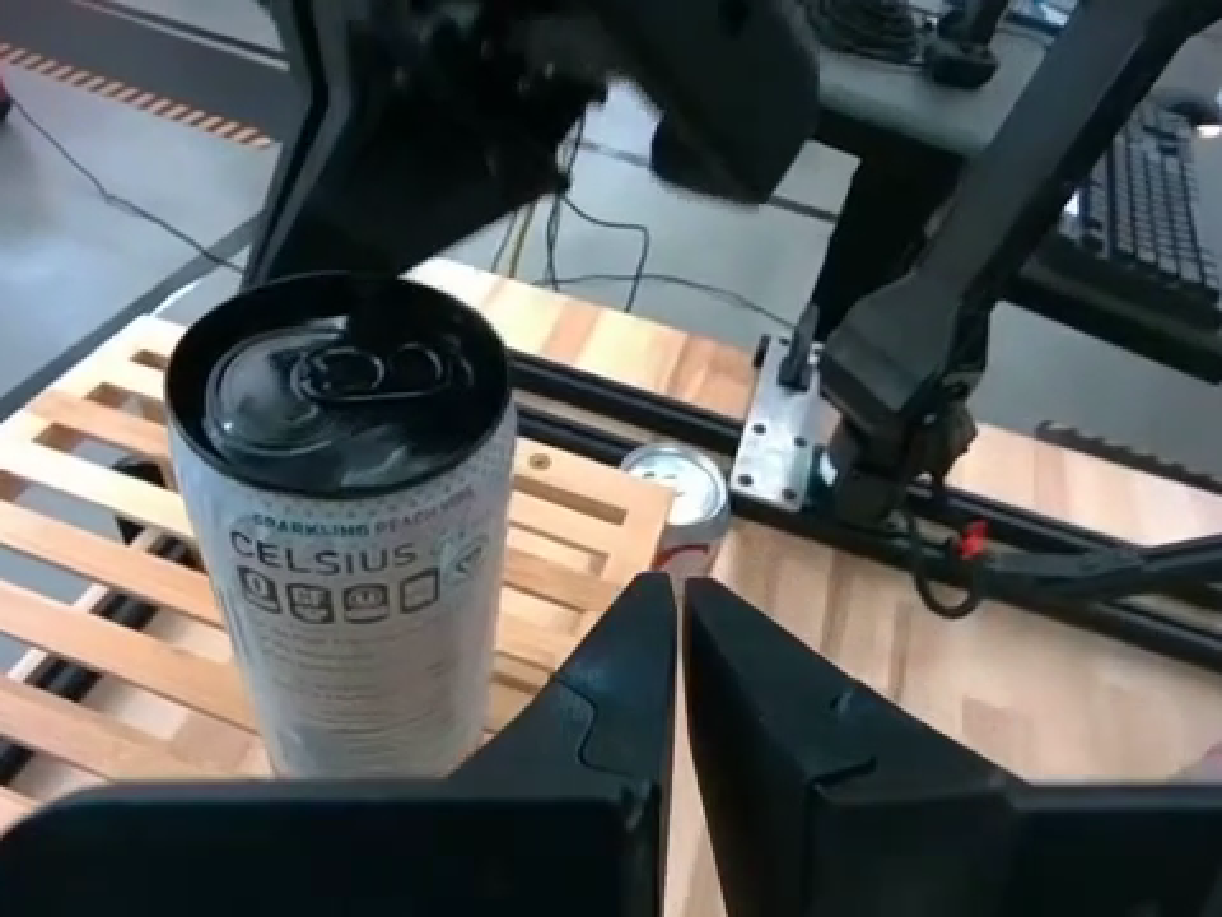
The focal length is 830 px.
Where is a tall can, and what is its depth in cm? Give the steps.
Pixel: (337, 373)
Opposite edges: (192, 527), (505, 527)
Apparent size = 505 − 192 = 313 px
True size ≈ 4.9 cm
Depth = focal length × true size / apparent size = 830 × 4.9 / 313 = 13.0 cm
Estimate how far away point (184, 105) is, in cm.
259.1
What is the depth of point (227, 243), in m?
2.14
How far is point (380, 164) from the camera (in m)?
0.17
